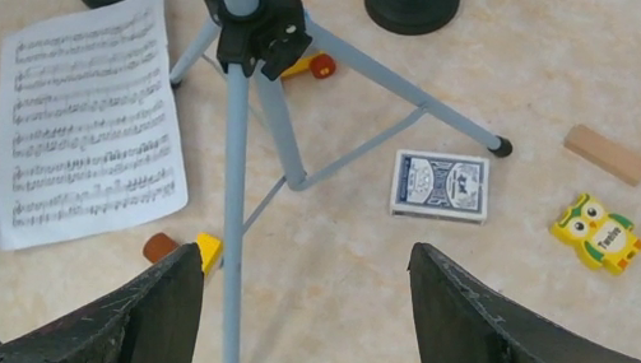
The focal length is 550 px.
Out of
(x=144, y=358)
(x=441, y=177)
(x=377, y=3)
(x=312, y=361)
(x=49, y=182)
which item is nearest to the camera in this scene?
(x=144, y=358)

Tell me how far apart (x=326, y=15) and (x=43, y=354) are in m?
0.624

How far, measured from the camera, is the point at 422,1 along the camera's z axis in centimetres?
63.2

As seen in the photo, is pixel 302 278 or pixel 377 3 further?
pixel 377 3

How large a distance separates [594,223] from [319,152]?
0.272m

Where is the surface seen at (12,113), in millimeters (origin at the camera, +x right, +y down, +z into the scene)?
(-346, -76, 614)

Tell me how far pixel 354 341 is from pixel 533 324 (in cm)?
41.8

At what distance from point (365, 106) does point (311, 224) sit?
0.147 m

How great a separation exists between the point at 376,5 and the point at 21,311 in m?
0.497

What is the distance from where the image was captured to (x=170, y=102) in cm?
59.4

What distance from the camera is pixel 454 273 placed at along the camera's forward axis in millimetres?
117

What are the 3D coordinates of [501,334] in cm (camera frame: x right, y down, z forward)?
(2.8, 2.4, 8.5)

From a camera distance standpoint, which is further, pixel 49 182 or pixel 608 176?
pixel 49 182

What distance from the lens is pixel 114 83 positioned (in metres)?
0.626

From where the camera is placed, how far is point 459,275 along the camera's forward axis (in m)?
0.117

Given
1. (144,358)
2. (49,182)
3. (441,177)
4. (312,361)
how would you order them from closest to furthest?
1. (144,358)
2. (312,361)
3. (441,177)
4. (49,182)

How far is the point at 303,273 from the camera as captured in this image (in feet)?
1.719

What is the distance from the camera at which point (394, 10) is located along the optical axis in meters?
0.632

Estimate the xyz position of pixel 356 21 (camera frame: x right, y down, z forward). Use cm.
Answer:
(4.2, -19.0, 64.9)

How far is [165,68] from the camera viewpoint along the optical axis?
61.0 centimetres

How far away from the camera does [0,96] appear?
625 millimetres

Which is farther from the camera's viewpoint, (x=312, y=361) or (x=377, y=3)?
(x=377, y=3)

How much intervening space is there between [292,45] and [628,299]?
38.2cm
